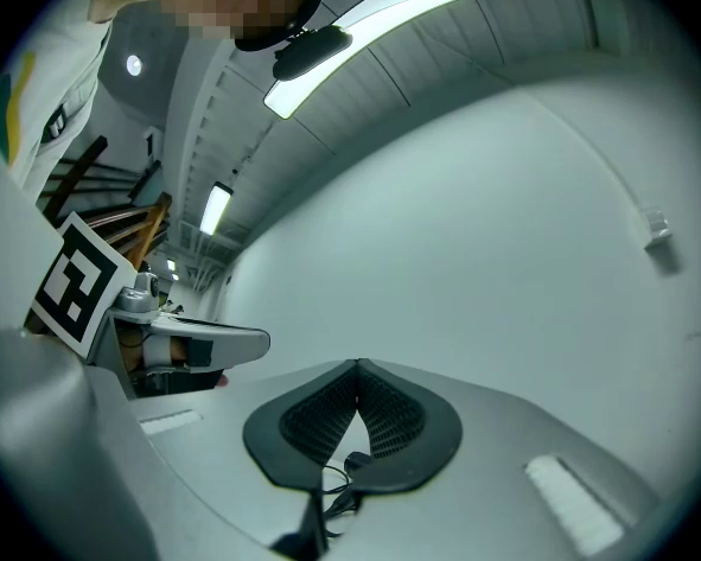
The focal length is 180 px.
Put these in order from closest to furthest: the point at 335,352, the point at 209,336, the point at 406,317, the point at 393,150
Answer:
the point at 209,336
the point at 406,317
the point at 335,352
the point at 393,150

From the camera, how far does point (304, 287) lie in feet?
2.991

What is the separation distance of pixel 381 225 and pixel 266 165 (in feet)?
5.167

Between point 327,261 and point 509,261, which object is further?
point 327,261

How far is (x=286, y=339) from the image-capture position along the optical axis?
2.889 ft

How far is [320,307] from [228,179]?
79.42 inches

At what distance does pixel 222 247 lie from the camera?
3111mm

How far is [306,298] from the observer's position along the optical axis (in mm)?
866

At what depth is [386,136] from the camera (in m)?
0.879

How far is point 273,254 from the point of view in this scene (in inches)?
56.38

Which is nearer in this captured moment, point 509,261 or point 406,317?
point 509,261

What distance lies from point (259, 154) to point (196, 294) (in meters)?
5.025

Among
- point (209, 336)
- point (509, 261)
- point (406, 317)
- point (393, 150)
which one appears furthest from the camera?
point (393, 150)

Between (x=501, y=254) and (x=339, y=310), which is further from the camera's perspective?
(x=339, y=310)

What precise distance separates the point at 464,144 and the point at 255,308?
163.2 centimetres

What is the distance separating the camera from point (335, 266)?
789mm

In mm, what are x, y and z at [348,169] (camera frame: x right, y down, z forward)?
(-20, -725, 1047)

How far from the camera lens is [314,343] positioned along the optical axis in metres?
0.719

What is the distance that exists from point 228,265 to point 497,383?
414.5 cm

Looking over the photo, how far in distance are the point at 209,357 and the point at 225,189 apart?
1.970m

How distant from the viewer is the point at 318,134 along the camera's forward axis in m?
1.190

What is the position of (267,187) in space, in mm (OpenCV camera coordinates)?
(-954, -1045, 1802)

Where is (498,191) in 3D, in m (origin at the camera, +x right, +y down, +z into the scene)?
(0.424, -0.252, 0.386)
